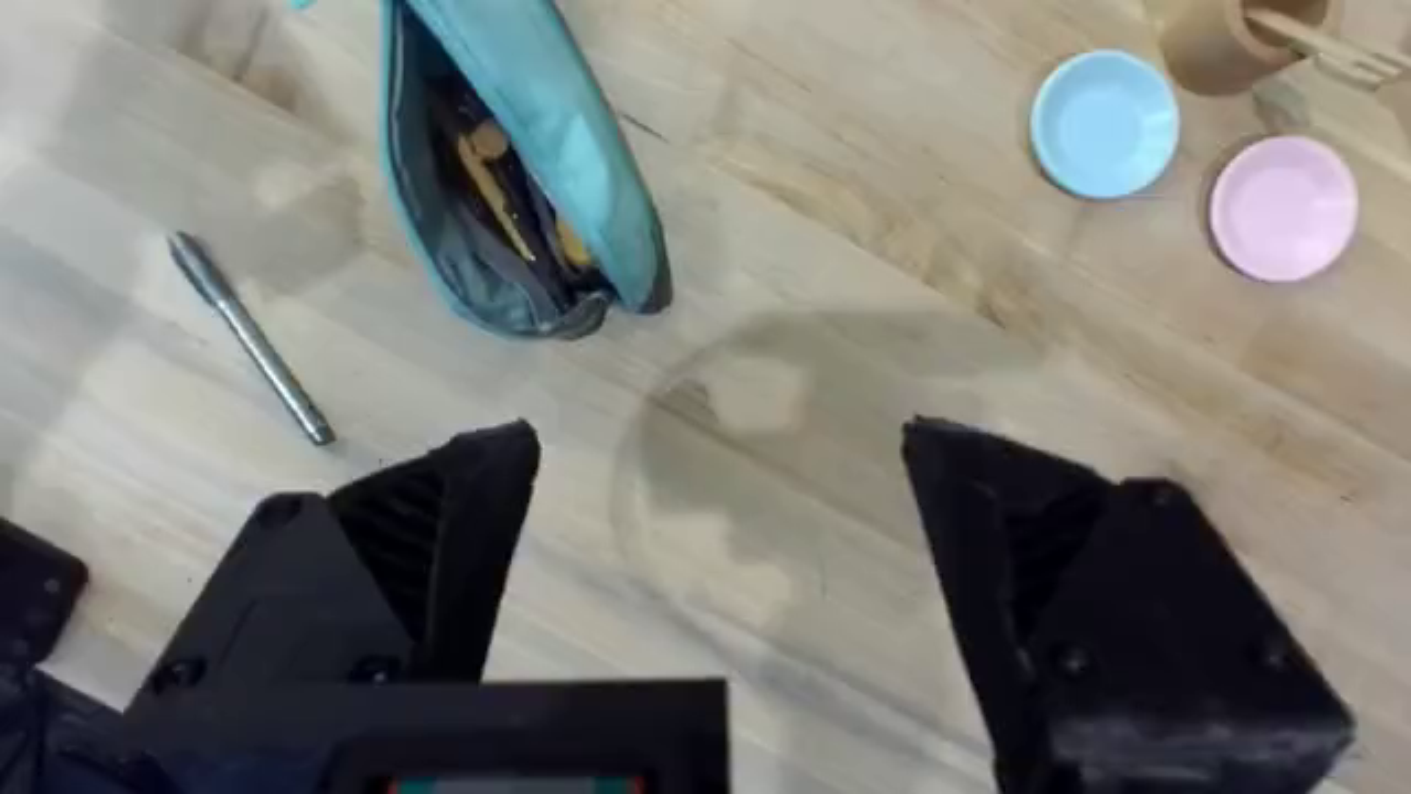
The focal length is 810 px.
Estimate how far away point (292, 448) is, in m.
0.47
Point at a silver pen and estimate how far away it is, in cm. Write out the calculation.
Location: (188, 254)
Edges: (173, 233), (329, 441)
Size in pixels = √((329 - 173)² + (441 - 233)²) = 260 px
Actual size ≈ 14.4 cm
Distance = focal length × actual size / size in pixels = 810 × 14.4 / 260 = 44.9 cm
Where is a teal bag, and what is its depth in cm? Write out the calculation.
Location: (492, 47)
Edges: (393, 198), (617, 123)
Size in pixels = √((617 - 393)² + (198 - 123)²) = 236 px
Actual size ≈ 11.2 cm
Distance = focal length × actual size / size in pixels = 810 × 11.2 / 236 = 38.4 cm
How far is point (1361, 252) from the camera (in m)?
0.45
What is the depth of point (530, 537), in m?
0.47
